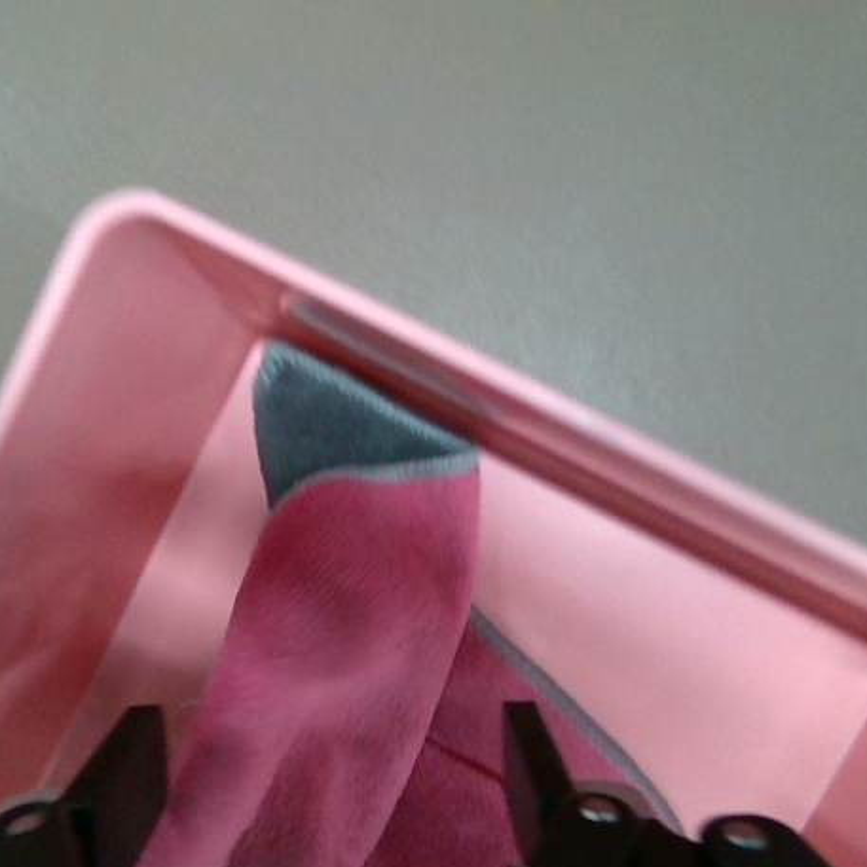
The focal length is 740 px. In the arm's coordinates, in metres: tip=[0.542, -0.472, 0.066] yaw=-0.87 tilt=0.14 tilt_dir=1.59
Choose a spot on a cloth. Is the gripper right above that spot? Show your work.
Cloth: at (338, 759)
Spot straight below the gripper: (350, 690)
Error right in the picture ≈ -0.003 m
Error up in the picture ≈ -0.017 m
Picture right, in the arm's axes = (cos(yaw), sin(yaw)) = (cos(-0.87), sin(-0.87)) = (0.645, -0.764)
Picture up, in the arm's axes = (-sin(yaw), cos(yaw)) = (0.764, 0.645)
Move = error right × picture right + error up × picture up = -0.003 × (0.645, -0.764) + (-0.017) × (0.764, 0.645) = (-0.015, -0.009) m
Goal = tip + move = (0.542, -0.472) + (-0.015, -0.009) = (0.527, -0.481) m
Length of the move = √((-0.015)² + (-0.009)²) = 0.017 m
Lined up (within 0.02 m)? 0.017 < 0.02, so yes
